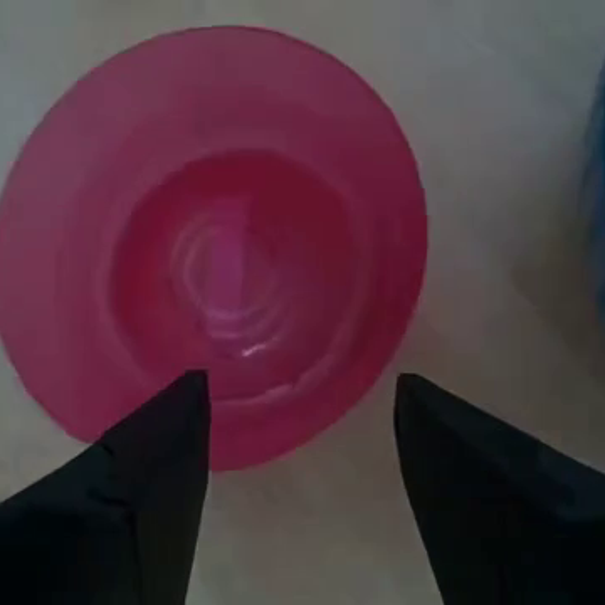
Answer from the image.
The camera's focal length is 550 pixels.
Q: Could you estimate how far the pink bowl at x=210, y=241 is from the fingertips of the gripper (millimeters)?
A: ~87 mm
